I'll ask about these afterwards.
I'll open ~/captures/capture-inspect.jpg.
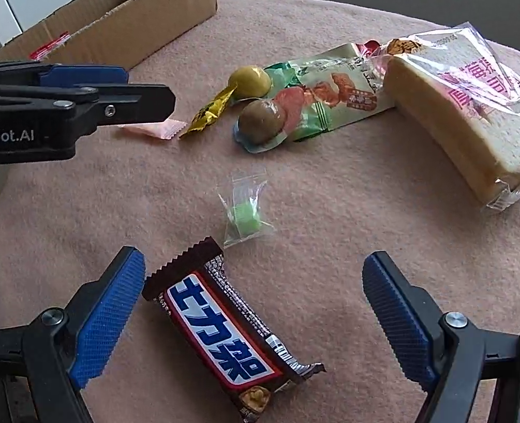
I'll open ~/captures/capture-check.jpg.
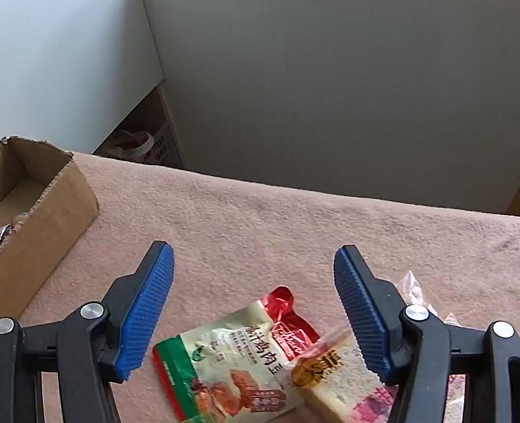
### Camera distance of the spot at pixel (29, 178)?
31.0 cm.

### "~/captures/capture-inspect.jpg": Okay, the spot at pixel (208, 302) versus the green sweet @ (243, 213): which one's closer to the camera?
The spot at pixel (208, 302).

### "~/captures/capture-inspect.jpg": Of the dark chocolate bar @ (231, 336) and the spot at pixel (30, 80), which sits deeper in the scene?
The spot at pixel (30, 80).

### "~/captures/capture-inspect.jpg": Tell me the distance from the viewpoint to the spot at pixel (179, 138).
19.4 cm.

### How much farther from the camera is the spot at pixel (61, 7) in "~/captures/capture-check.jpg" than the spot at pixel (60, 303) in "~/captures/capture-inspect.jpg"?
23.8 cm.

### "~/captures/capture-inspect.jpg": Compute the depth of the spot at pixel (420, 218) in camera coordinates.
14.2 cm.

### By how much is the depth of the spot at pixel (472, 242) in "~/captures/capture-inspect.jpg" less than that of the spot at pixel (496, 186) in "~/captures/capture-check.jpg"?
53.0 cm.

